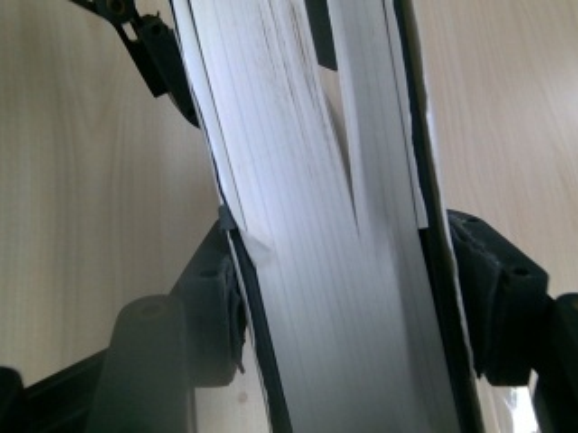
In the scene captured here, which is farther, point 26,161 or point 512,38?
point 512,38

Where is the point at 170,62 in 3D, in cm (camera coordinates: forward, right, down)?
(12.6, -3.7, -4.9)

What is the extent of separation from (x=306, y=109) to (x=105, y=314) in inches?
7.79

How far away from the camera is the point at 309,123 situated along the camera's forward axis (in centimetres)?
7.9

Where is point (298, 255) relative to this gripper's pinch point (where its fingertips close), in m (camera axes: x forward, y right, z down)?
(-0.033, -0.013, 0.001)

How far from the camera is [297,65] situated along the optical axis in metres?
0.078

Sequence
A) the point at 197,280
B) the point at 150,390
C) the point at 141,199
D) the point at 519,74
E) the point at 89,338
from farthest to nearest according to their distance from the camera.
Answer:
the point at 519,74
the point at 141,199
the point at 89,338
the point at 197,280
the point at 150,390

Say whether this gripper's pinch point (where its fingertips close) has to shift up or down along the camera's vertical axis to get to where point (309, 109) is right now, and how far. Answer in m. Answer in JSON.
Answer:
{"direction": "up", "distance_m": 0.028}

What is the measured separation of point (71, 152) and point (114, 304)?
0.094m

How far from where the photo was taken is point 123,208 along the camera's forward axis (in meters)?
0.243

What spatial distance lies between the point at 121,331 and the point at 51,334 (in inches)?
7.37

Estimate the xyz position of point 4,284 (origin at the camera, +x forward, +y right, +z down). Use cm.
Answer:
(21.5, -15.0, 3.6)

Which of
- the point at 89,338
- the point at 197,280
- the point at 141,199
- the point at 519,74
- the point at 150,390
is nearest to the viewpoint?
the point at 150,390

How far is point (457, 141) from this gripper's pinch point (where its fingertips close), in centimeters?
27.4

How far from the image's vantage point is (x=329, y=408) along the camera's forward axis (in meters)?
0.077

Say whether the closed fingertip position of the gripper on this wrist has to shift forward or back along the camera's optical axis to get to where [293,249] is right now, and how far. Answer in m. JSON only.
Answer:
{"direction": "back", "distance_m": 0.033}

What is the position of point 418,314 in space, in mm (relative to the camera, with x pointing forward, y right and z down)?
(77, 26, 20)

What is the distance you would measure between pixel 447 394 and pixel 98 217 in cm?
21.8

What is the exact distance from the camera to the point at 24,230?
0.733 feet

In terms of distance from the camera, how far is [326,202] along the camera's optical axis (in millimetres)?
79

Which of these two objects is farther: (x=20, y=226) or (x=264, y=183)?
(x=20, y=226)

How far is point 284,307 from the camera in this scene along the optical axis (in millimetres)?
79

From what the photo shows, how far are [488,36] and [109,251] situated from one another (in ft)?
1.298

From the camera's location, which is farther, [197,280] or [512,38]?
[512,38]

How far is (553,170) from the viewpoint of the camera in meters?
0.372

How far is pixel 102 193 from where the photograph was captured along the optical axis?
0.241 meters

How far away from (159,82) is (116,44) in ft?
0.526
